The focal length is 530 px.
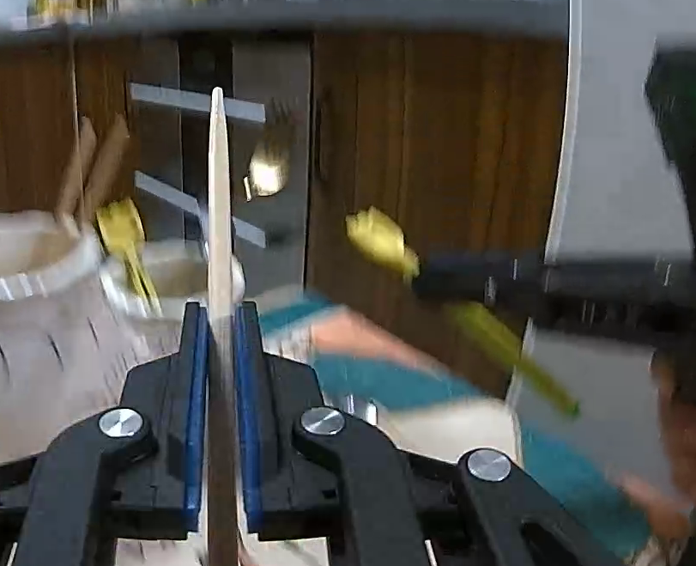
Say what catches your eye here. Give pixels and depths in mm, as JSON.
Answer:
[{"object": "white ceramic double-pot utensil holder", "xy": [17, 317], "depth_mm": 185}]

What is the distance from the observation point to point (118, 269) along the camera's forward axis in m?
0.281

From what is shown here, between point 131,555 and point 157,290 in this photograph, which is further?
point 157,290

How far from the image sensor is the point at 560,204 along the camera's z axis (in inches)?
17.69

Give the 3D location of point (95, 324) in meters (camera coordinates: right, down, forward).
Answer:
(-0.111, 0.021, 0.217)

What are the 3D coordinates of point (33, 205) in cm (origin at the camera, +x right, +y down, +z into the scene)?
(-98.1, -22.3, 143.5)

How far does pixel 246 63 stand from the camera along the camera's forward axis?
831mm

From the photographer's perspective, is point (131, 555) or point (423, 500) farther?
point (131, 555)

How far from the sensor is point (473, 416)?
1.110 ft

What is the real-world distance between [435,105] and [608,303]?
20.62 inches

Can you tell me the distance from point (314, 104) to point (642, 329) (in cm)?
68.5

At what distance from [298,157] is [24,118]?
3.443ft

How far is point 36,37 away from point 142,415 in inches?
63.47

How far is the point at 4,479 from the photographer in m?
0.066

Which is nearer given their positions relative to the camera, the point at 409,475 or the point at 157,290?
the point at 409,475

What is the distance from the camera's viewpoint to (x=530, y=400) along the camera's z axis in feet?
1.713

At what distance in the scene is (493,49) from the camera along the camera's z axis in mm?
542

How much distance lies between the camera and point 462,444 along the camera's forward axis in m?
0.314
